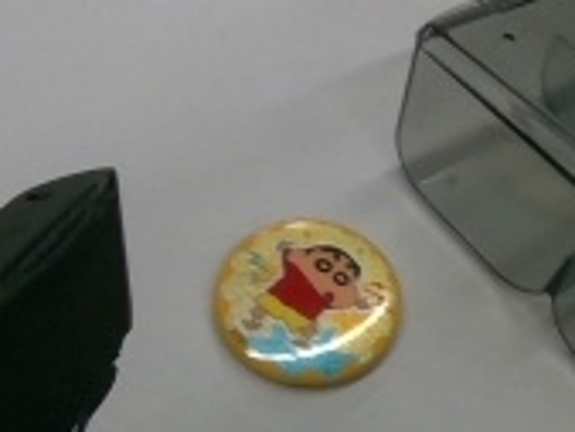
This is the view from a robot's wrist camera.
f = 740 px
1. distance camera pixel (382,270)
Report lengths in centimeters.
Roughly 18.1 centimeters from the viewpoint.
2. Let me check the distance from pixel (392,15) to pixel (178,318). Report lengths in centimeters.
Roughly 14.0 centimeters.
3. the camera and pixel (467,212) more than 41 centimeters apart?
no
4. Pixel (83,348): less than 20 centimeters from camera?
yes
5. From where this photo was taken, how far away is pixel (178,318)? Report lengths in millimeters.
Roughly 175 millimeters.
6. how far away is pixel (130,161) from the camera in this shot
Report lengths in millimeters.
About 204 millimeters from the camera.
